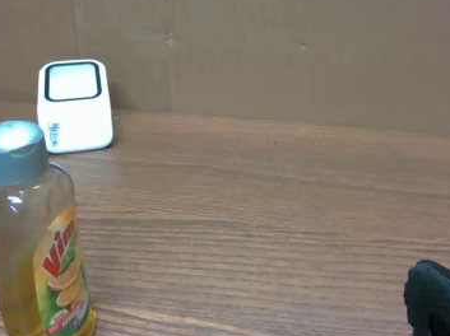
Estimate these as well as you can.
- The gripper must shift which way to line up with the yellow bottle at (29, 238), left or right?
A) right B) left
- B) left
- how far is the yellow bottle at (29, 238) in front of gripper along the direction its pointing
A) 16.3 centimeters B) 10.7 centimeters C) 24.9 centimeters
- B) 10.7 centimeters
